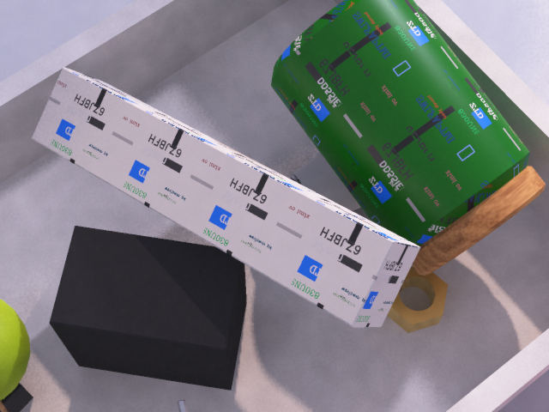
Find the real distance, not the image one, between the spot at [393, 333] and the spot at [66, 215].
Approximately 206 millimetres.
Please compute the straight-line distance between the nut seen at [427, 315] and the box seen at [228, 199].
Estimated: 149 millimetres.
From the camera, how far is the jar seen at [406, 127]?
475 millimetres, roughly.
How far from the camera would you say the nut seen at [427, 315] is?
541 millimetres, roughly.
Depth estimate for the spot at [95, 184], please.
It's 591 millimetres away.
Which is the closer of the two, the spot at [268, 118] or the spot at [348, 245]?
the spot at [348, 245]
